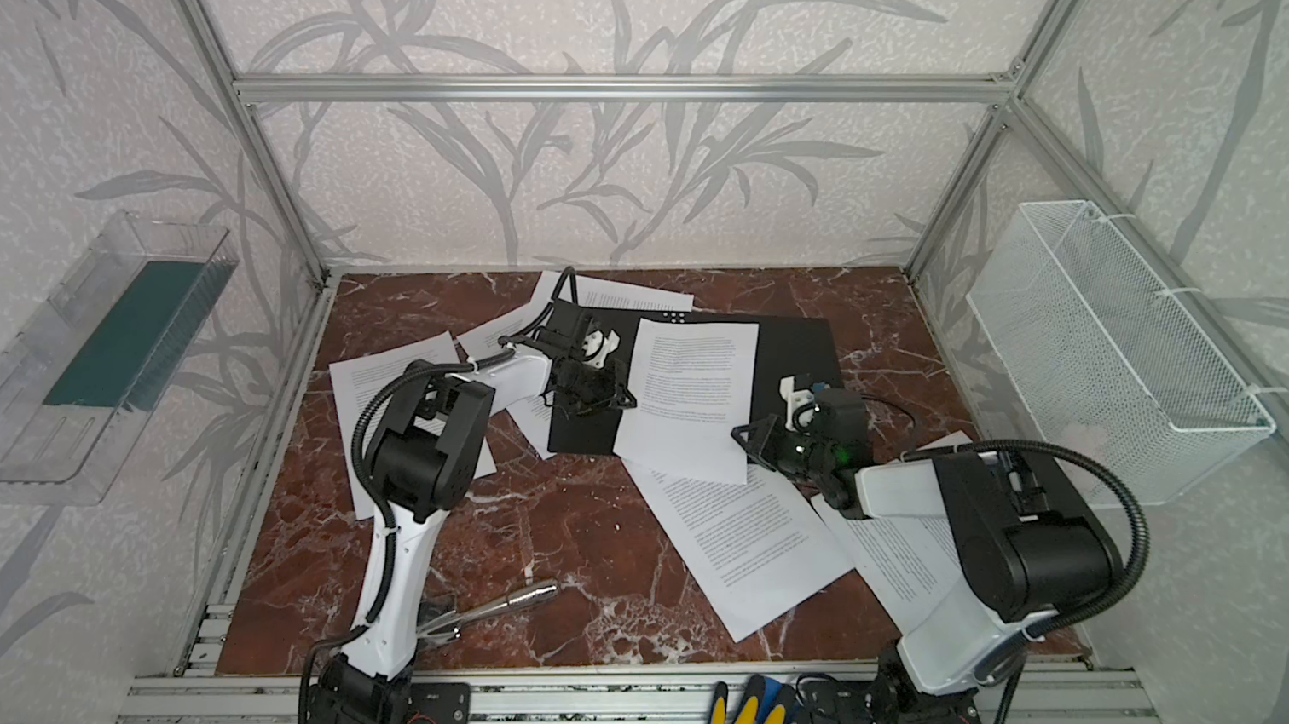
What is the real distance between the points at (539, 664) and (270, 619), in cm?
36.3
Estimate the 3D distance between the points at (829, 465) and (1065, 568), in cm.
30.9
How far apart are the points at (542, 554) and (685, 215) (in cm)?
66.4
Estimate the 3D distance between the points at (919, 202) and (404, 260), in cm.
99.7
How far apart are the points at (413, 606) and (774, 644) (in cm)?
46.9
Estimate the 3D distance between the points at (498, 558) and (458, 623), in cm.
9.7
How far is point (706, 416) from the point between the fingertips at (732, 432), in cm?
5.4
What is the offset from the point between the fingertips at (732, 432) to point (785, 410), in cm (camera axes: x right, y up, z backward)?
5.9, 4.5, 7.5
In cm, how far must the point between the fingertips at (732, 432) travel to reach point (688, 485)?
10.8
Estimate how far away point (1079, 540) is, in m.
0.496
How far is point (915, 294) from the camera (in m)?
1.255
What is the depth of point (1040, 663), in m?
0.826
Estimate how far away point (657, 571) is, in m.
0.870
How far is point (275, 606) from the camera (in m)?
0.842
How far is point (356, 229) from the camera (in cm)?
120.1
